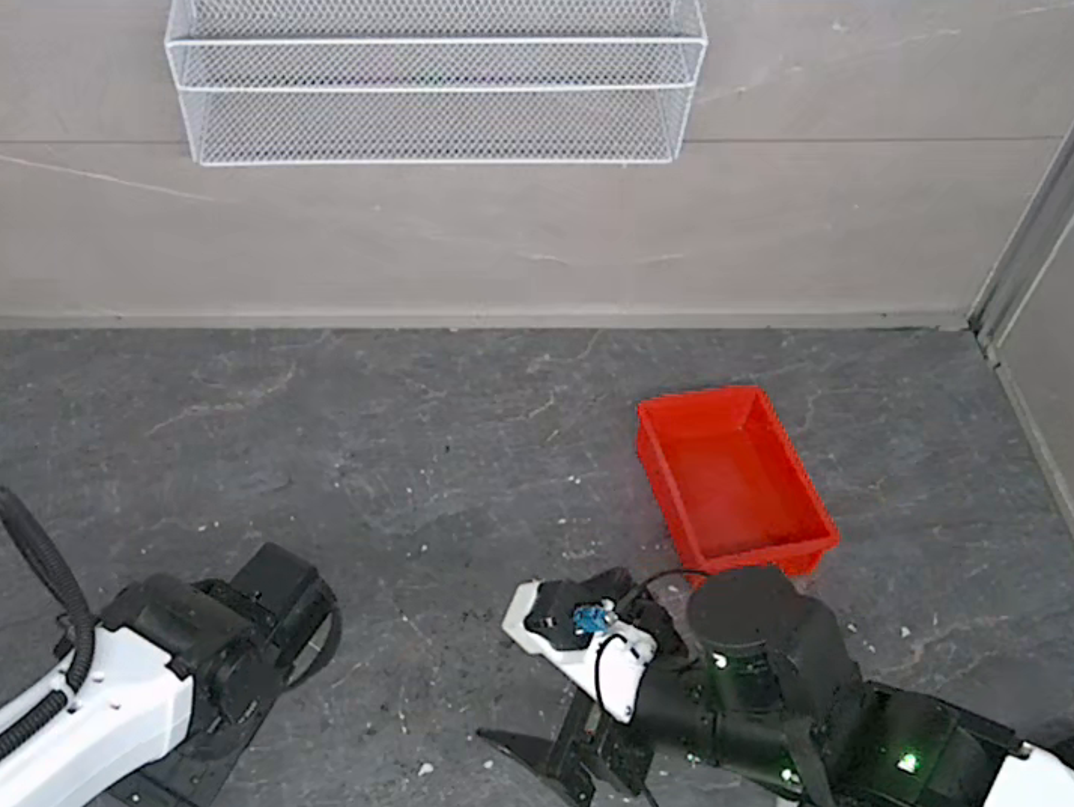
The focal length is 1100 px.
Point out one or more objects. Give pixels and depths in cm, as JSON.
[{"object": "white wire mesh basket", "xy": [569, 66], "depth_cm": 91.3}]
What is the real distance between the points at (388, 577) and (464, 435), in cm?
18.4
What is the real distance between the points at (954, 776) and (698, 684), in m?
0.14
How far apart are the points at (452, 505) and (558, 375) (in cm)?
20.8
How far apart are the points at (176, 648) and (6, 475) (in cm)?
61.7
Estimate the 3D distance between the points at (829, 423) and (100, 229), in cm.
79.9
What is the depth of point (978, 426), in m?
1.16
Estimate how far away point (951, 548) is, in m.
1.06
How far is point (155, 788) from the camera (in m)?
0.74
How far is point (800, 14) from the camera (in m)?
0.99
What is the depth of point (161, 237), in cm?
120.6
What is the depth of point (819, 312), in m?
1.28
